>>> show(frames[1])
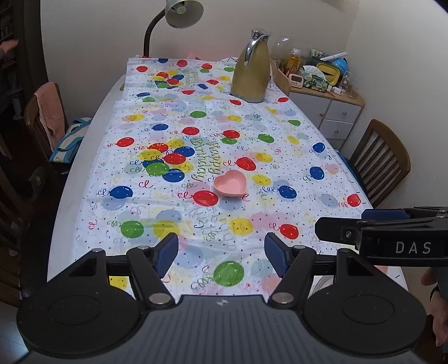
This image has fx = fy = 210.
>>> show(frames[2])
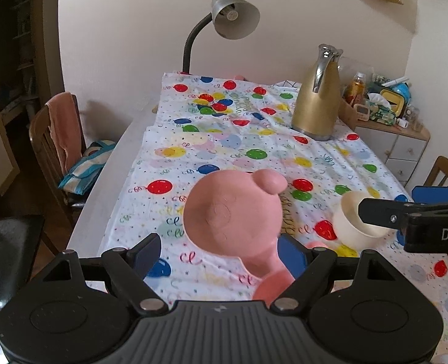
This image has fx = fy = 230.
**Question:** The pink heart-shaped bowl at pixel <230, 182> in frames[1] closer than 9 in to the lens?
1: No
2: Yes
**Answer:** 1

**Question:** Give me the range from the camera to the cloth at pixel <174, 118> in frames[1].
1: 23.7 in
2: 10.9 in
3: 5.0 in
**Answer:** 1

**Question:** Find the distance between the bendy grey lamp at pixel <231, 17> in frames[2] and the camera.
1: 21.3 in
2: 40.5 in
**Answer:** 1

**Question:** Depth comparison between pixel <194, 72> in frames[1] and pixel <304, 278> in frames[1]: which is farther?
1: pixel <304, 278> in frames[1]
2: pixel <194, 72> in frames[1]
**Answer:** 2

